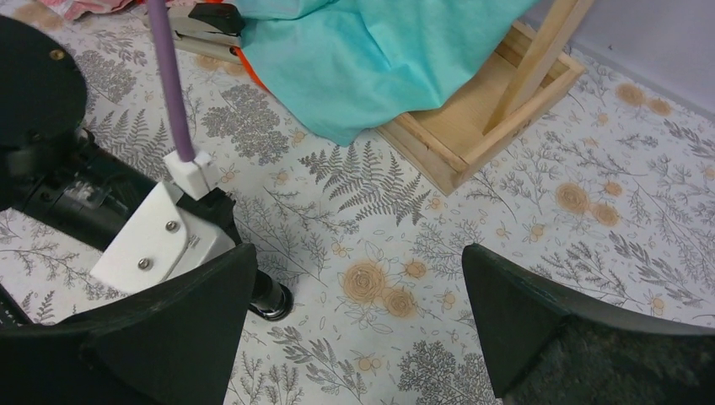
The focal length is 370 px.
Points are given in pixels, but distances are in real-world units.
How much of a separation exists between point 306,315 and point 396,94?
0.257m

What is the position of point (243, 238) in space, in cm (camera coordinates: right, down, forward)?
(-12.5, 3.4, 38.9)

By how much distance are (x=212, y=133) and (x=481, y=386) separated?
1.323 feet

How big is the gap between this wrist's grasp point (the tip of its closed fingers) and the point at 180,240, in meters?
0.085

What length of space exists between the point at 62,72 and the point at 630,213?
20.42 inches

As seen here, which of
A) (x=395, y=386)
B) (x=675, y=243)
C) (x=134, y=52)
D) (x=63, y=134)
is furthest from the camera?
(x=134, y=52)

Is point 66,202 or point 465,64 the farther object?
point 465,64

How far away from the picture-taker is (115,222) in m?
0.216

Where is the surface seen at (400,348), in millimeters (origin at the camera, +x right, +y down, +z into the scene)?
(38, 136, 349)

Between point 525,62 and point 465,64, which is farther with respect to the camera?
point 465,64

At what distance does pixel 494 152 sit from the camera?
42.0cm

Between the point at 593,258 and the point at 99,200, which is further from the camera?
the point at 593,258

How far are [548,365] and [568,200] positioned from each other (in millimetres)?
398

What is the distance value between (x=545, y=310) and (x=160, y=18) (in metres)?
0.160

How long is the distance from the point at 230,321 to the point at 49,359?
7.0cm

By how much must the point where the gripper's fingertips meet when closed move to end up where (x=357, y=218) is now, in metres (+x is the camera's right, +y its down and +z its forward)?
(-0.003, -0.006, 0.254)

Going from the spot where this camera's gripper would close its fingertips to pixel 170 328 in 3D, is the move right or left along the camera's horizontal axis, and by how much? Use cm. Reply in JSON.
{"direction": "left", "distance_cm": 4.3}

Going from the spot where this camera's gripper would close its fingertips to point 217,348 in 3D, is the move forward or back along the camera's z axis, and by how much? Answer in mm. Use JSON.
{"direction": "back", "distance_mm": 41}

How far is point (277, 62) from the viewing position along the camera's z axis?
44.6 centimetres

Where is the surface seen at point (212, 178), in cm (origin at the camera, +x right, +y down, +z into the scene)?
(-6.9, -1.3, 16.9)

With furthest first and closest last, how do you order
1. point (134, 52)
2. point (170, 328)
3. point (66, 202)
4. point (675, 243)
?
point (134, 52), point (675, 243), point (66, 202), point (170, 328)

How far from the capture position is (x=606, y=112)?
481 millimetres

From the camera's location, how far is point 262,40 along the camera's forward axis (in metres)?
0.466

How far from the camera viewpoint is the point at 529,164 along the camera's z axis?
17.39 inches

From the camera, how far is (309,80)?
435 millimetres

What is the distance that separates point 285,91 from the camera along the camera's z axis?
446 mm

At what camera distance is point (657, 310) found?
373 millimetres
